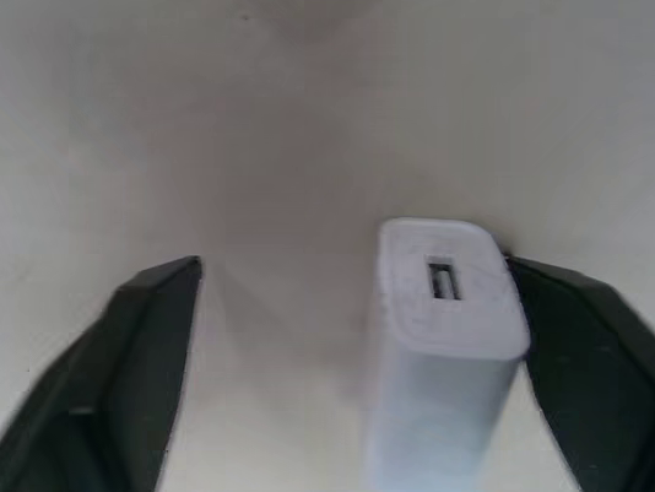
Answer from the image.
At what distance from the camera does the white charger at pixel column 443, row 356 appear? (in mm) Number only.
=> 75
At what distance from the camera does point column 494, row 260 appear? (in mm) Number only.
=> 89
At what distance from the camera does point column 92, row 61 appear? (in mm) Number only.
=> 86
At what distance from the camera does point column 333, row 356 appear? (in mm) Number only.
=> 120
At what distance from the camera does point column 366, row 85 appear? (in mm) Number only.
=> 85
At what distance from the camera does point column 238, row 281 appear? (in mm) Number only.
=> 109
